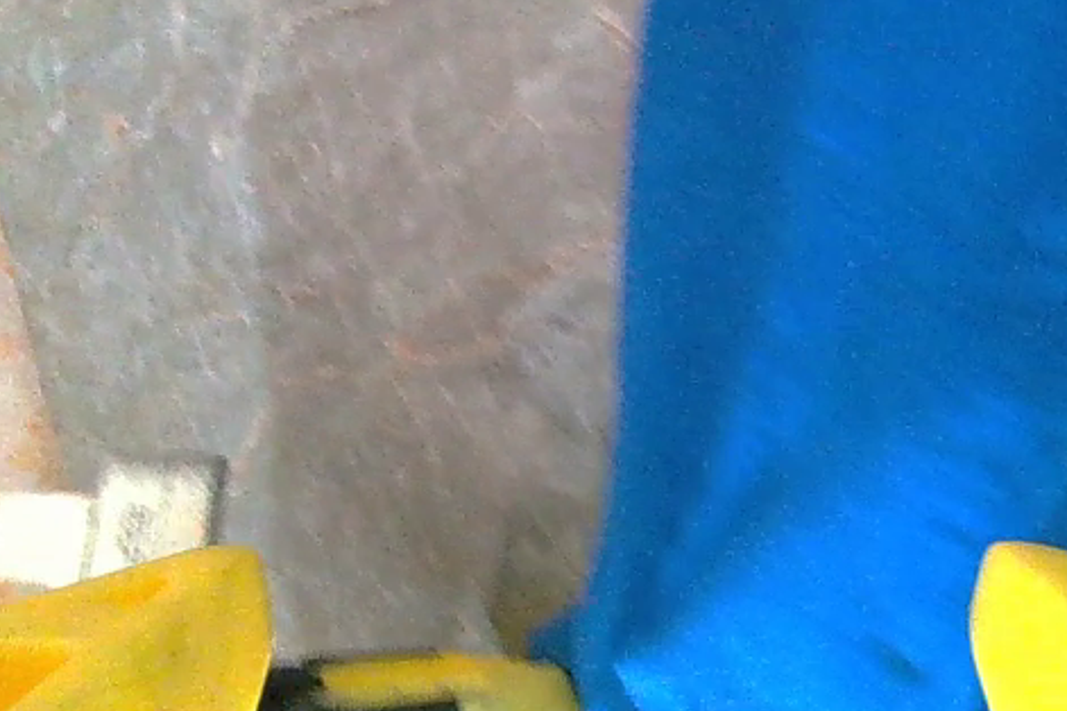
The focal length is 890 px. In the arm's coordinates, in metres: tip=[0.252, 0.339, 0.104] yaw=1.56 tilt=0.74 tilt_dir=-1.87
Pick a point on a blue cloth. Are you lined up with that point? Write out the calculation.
Blue cloth: pixel (982, 209)
Spot straight below the gripper: (922, 370)
Gap right in the picture ≈ 0.007 m
Gap up in the picture ≈ 0.028 m
Picture right, in the arm's axes = (cos(yaw), sin(yaw)) = (cos(1.56), sin(1.56)) = (0.011, 1.000)
Picture up, in the arm's axes = (-sin(yaw), cos(yaw)) = (-1.000, 0.011)
Move = gap right × picture right + gap up × picture up = 0.007 × (0.011, 1.000) + 0.028 × (-1.000, 0.011) = (-0.028, 0.007) m
Goal = tip + move = (0.252, 0.339) + (-0.028, 0.007) = (0.224, 0.346) m
Distance to move = √((-0.028)² + 0.007²) = 0.029 m
Lined up (within 0.02 m)? 0.029 ≥ 0.02, so no
